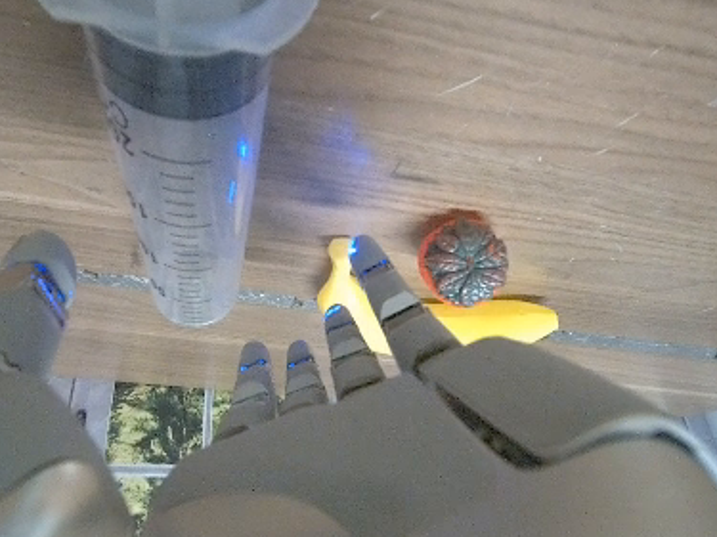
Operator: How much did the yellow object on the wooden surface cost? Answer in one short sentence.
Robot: I can't tell the price of the yellow object from the photo.
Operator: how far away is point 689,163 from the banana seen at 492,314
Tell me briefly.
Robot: Straight line: 4.9 in.
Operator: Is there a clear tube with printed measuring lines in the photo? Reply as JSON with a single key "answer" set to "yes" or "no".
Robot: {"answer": "yes"}
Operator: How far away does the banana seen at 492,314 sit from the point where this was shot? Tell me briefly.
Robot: The camera is 12.0 in from the banana seen at 492,314.
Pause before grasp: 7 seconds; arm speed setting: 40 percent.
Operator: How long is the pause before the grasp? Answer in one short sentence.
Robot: The pause before the grasp is 7 seconds.
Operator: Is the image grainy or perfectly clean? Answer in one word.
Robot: Grainy
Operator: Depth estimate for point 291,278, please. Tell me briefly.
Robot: Around 10.8 in.
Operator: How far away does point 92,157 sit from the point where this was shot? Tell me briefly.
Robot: Depth: 6.9 in.
